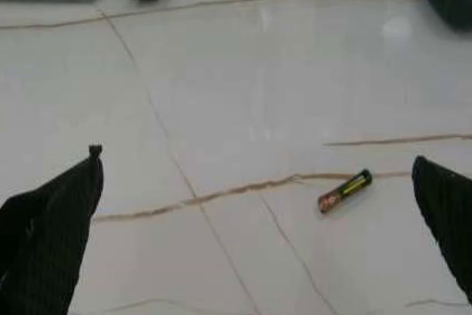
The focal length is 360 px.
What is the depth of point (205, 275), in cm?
23.8
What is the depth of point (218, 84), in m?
0.362
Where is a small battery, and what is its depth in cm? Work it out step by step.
Pixel: (346, 189)
Edge pixels: (318, 208), (371, 175)
Size in the image = √((371 - 318)² + (208 - 175)²) = 62 px
Actual size ≈ 4.4 cm
Distance from the camera = focal length · actual size / size in the image = 360 · 4.4 / 62 = 25.5 cm
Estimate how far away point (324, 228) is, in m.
0.248
